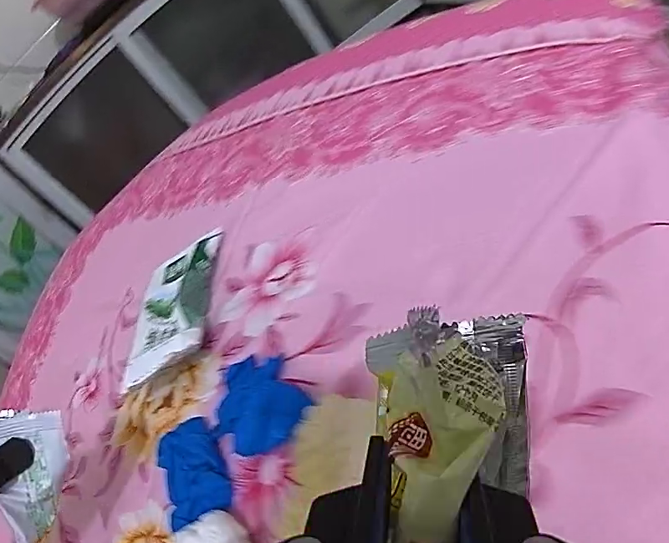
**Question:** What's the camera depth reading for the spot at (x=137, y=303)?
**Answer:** 52.3 centimetres

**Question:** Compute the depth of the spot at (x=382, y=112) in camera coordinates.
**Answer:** 48.4 centimetres

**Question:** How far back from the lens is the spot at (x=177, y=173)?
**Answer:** 66.0 centimetres

